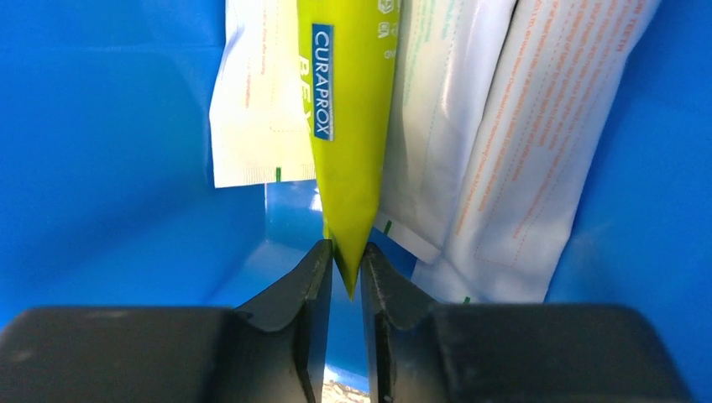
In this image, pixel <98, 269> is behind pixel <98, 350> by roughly 7 centimetres.
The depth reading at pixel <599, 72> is 9 centimetres.
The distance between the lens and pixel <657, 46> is 9 centimetres.
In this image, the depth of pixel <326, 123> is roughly 10 centimetres.
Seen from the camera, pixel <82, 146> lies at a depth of 9 centimetres.
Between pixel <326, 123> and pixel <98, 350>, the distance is 8 centimetres.
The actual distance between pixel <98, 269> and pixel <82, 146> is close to 3 centimetres.
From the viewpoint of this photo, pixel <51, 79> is 8 centimetres away.
